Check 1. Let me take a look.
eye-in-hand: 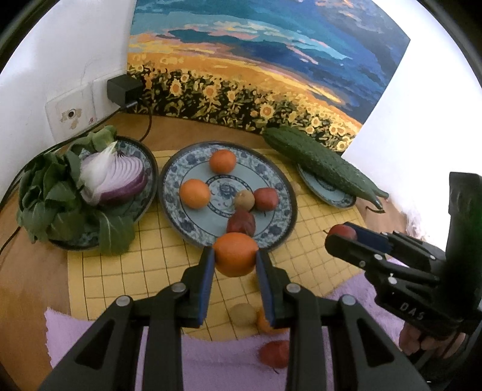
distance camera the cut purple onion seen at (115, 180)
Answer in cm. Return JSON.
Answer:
{"estimate_cm": 14.7}
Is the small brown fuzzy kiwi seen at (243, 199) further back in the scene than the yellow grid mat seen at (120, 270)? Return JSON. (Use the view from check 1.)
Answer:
{"estimate": true}
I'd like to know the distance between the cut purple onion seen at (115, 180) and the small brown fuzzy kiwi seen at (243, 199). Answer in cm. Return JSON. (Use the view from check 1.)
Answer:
{"estimate_cm": 14.0}
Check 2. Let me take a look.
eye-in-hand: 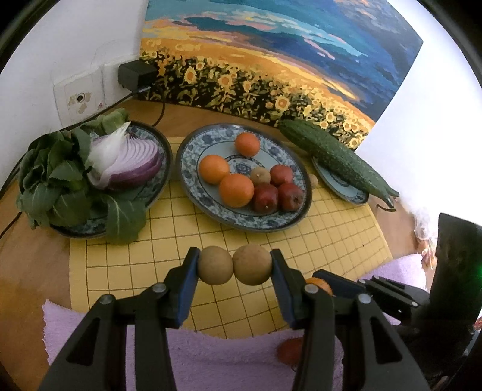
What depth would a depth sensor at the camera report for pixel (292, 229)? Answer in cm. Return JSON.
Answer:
{"estimate_cm": 21.2}
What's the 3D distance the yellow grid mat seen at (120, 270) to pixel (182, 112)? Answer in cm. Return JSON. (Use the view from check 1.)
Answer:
{"estimate_cm": 29.3}
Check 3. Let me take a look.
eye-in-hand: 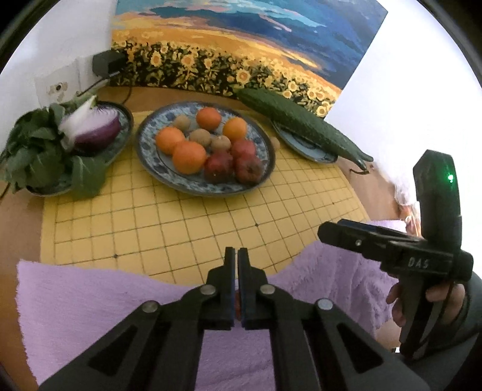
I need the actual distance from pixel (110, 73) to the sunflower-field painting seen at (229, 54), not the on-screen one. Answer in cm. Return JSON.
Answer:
{"estimate_cm": 21.5}
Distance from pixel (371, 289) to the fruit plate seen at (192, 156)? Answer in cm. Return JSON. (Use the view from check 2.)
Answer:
{"estimate_cm": 24.2}
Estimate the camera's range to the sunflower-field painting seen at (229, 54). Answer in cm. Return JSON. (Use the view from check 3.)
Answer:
{"estimate_cm": 25.5}
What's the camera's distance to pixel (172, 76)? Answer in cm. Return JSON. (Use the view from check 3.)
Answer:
{"estimate_cm": 28.4}
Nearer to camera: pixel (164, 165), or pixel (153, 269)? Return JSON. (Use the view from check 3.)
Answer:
{"estimate": "pixel (153, 269)"}
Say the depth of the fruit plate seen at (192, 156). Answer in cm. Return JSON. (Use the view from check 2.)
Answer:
{"estimate_cm": 21.7}
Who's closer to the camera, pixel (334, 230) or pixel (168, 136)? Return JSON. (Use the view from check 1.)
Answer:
{"estimate": "pixel (334, 230)"}
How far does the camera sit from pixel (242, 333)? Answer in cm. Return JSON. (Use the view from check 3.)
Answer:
{"estimate_cm": 12.6}
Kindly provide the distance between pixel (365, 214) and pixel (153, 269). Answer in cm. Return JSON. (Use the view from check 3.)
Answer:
{"estimate_cm": 33.9}
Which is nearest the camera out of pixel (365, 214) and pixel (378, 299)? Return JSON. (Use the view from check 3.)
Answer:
{"estimate": "pixel (378, 299)"}
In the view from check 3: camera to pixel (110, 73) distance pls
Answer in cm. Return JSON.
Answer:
{"estimate_cm": 20.2}
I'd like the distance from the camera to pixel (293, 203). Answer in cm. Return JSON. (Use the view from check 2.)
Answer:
{"estimate_cm": 19.4}
